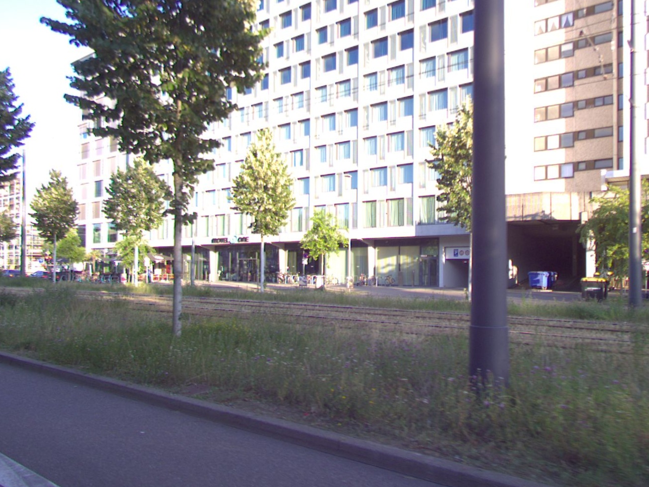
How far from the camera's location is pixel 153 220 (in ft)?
96.1

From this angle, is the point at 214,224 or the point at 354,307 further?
the point at 214,224

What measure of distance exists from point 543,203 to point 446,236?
32.2 ft

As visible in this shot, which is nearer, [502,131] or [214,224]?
[502,131]

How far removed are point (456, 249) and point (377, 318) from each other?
30072 millimetres

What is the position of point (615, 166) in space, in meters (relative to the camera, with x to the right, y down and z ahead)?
(25.58, -6.57, 41.71)

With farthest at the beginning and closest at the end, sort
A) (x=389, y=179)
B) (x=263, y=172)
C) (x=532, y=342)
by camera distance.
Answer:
(x=389, y=179), (x=263, y=172), (x=532, y=342)

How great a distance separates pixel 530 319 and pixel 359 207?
3290cm

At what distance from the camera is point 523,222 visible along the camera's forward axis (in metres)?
38.5

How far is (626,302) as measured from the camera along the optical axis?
1236 centimetres

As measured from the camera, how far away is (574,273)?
43.0m

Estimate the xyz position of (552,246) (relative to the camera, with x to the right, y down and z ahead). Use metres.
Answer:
(24.69, 0.27, 51.63)

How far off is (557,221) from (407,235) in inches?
467

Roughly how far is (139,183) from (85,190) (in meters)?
58.0

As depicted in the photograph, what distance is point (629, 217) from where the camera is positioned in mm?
13181

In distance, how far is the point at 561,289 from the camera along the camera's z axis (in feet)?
122

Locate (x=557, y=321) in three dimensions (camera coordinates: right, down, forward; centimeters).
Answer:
(580, 188, 1181)

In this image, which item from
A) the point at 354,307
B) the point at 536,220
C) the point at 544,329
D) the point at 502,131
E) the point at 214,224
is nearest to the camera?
the point at 502,131

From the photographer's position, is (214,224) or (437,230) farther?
(214,224)

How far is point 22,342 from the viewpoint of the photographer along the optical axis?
824 centimetres

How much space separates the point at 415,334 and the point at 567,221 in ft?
108

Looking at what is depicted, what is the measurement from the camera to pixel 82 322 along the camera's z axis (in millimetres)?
11399

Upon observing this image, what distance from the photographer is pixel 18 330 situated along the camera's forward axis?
9.67m
